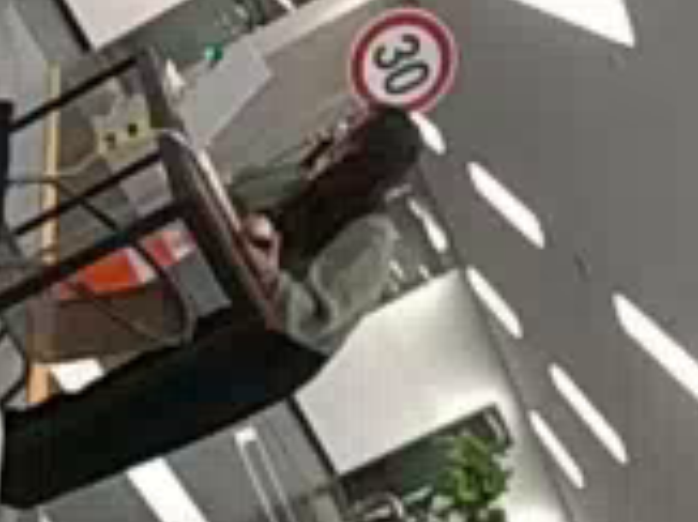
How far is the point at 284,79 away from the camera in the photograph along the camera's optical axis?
18.913 ft

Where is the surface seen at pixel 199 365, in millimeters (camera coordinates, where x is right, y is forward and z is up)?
(-316, 1925, -218)

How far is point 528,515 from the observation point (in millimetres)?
7728

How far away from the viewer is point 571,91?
486.4 centimetres

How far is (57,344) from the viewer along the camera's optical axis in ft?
7.09

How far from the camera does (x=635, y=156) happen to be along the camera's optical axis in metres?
4.61

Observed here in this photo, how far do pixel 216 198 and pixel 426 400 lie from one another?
593.0cm

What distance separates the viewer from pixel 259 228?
195.5 cm

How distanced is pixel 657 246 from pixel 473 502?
346.3 centimetres

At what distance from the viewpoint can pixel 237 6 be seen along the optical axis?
22.826 ft

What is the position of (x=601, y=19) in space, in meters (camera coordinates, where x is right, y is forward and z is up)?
(1.037, 4.188, 1.033)

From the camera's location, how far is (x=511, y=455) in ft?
25.30

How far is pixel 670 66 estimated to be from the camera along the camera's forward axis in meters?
3.95

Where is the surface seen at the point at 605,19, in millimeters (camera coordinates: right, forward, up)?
(1047, 4158, 1024)

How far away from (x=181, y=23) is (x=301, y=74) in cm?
155.0
